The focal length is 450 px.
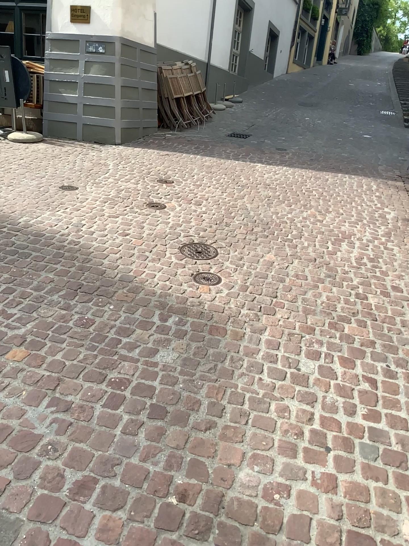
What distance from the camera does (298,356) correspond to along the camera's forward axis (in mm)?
2436

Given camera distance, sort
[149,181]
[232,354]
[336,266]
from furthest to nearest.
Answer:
[149,181], [336,266], [232,354]

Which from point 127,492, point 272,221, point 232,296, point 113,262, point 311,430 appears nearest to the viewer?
point 127,492

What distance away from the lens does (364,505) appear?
166 cm

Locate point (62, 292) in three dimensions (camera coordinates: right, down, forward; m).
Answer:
(-0.87, 0.15, 2.79)

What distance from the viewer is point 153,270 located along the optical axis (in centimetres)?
313

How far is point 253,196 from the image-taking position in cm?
481

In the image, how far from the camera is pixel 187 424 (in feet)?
6.33

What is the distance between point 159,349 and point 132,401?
411 mm

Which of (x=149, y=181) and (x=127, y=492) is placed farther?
(x=149, y=181)

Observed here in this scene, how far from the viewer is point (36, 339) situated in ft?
7.72

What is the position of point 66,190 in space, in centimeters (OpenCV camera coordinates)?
(-138, -77, 453)

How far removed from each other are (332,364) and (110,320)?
4.08 feet

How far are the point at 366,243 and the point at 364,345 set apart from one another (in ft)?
5.03

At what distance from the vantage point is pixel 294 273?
10.8ft

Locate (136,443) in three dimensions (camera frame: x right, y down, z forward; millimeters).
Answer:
(-270, 706, 1812)

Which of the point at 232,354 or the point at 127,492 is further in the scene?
the point at 232,354

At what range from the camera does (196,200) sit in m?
4.50

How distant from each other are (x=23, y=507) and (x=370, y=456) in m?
1.34

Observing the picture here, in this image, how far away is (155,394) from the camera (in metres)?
2.08

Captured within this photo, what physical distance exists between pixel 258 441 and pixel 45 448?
85 centimetres

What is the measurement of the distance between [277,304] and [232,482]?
4.46 feet

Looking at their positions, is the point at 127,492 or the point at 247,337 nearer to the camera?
the point at 127,492
